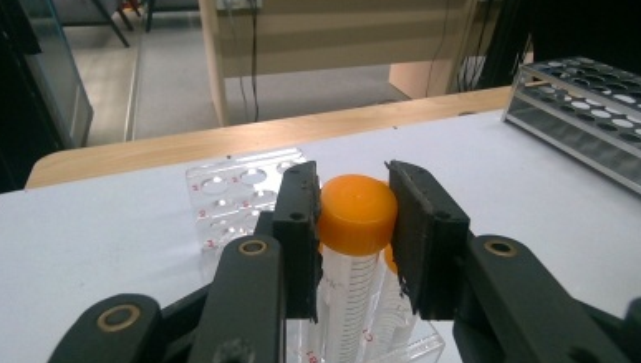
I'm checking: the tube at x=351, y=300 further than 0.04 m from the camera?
yes
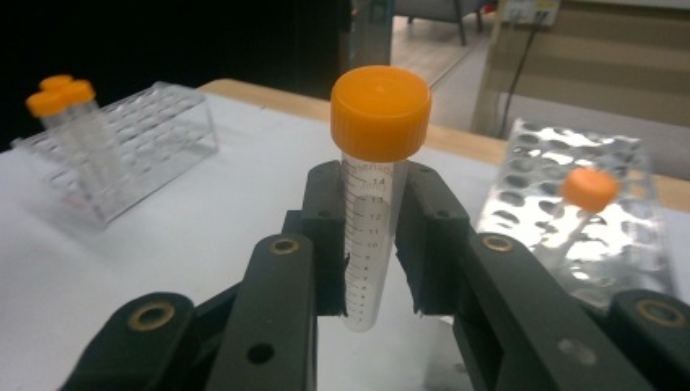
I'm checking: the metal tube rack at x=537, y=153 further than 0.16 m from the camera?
yes
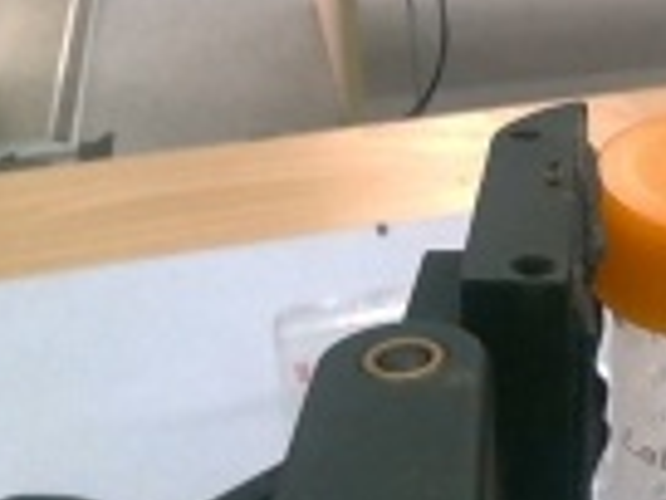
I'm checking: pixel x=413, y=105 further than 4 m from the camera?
no
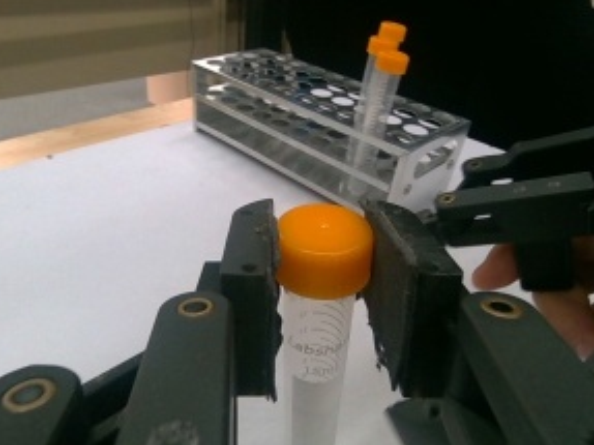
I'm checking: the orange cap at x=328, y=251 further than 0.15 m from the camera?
no
